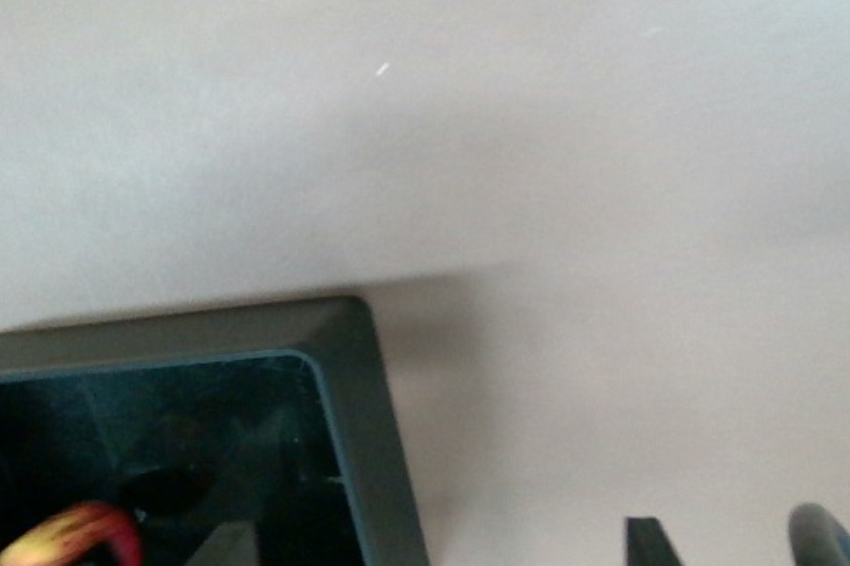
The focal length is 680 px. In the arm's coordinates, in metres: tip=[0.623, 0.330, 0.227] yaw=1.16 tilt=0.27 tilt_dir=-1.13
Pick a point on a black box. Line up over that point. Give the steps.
Black box: at (203, 420)
Spot straight below the gripper: (535, 265)
Gap right in the image: about -0.208 m
Gap up in the image: about -0.104 m
Image right, in the arm's axes = (cos(yaw), sin(yaw)) = (cos(1.16), sin(1.16)) = (0.399, 0.917)
Image up, in the arm's axes = (-sin(yaw), cos(yaw)) = (-0.917, 0.399)
Move = gap right * image right + gap up * image up = -0.208 * (0.399, 0.917) + (-0.104) * (-0.917, 0.399) = (0.012, -0.232) m
New position = tip + move = (0.623, 0.330) + (0.012, -0.232) = (0.635, 0.098) m
Distance to move = sqrt(0.012^2 + (-0.232)^2) = 0.232 m
Lined up to begin with (within 0.02 m)? 0.232 >= 0.02, so no
